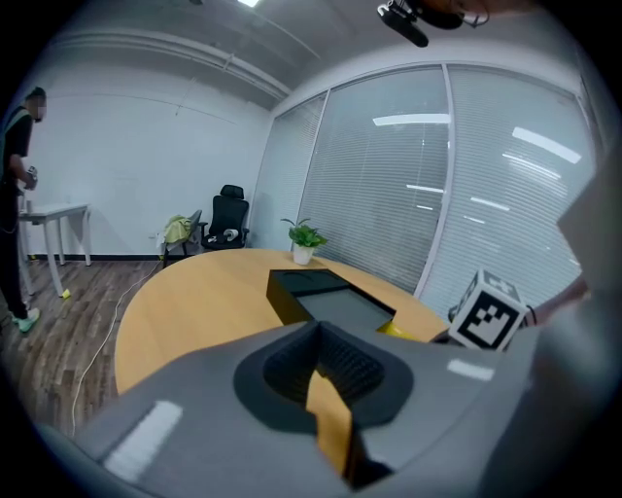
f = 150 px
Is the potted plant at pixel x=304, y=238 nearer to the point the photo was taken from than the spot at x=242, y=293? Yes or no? no
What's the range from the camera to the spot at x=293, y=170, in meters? That's 1.418 meters.
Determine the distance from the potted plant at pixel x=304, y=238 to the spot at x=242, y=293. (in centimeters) 41.1 centimeters
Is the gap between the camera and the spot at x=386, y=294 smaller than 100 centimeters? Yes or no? yes
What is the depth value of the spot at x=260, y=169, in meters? That's 1.927 meters.
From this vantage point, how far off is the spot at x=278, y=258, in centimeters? About 72.1 centimeters from the camera.
